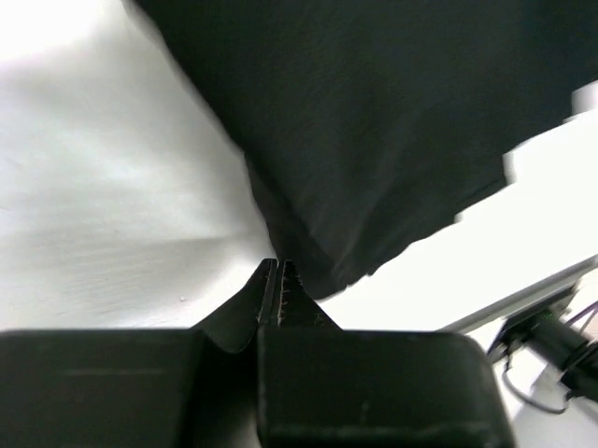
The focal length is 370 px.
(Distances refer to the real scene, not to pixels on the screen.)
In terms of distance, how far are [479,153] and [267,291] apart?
18.0 cm

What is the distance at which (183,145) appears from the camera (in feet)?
0.482

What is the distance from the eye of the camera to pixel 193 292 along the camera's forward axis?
187 mm

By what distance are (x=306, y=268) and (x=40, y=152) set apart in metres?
0.136

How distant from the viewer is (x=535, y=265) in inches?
16.64

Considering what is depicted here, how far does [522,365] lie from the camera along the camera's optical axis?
596 mm

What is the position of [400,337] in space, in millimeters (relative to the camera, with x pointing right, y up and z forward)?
(10, -10, 34)

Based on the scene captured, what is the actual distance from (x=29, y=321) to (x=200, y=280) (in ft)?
0.240

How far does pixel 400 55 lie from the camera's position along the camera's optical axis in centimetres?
16.0

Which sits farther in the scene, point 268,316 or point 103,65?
point 103,65

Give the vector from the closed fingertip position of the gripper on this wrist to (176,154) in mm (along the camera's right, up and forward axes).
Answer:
(-43, 46, -2)

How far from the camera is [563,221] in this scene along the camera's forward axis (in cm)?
39.3

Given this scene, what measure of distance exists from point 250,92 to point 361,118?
0.056 meters

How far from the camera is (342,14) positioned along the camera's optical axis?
0.138m

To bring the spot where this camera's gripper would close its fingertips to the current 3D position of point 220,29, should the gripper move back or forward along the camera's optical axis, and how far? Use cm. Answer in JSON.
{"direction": "back", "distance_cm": 2.5}

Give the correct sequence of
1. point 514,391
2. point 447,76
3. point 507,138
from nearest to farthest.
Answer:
point 447,76, point 507,138, point 514,391

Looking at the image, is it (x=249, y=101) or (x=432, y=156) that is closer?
(x=249, y=101)

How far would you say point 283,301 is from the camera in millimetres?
99

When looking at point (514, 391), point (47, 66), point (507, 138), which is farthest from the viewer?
point (514, 391)

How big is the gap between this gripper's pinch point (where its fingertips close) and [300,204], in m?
0.041

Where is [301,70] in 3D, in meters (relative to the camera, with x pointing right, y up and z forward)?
(0.002, 0.061, 0.143)

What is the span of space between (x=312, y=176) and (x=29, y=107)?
11.1 cm

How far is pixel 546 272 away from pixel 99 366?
1.772 feet

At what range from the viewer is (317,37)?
5.43 inches

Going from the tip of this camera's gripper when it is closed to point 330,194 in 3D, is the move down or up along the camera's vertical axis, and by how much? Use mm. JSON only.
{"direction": "up", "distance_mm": 33}

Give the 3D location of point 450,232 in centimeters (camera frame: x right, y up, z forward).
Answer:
(11.8, -0.5, 28.0)

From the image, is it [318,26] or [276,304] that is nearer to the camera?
[276,304]
